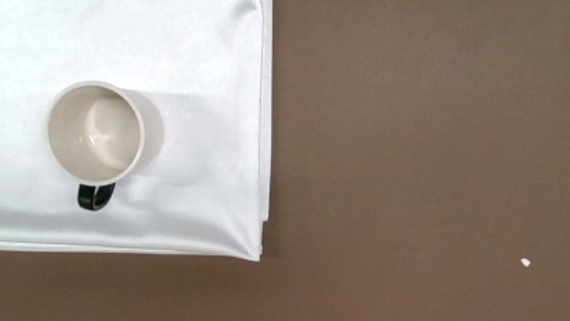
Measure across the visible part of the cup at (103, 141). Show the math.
Actual size ≈ 11.2 cm
Opposite edges: (58, 94), (132, 171)
Size in pixels = sqrt((132 - 58)^2 + (171 - 94)^2) = 107 px
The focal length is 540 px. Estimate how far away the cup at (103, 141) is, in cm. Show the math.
Distance from the camera = focal length * actual size / size in pixels = 540 * 11.2 / 107 = 56.5 cm
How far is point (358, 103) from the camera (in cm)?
56.2
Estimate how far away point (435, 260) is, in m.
0.58
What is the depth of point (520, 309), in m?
0.59
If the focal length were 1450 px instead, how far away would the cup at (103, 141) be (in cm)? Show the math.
Distance from the camera = focal length * actual size / size in pixels = 1450 * 11.2 / 107 = 151.8 cm
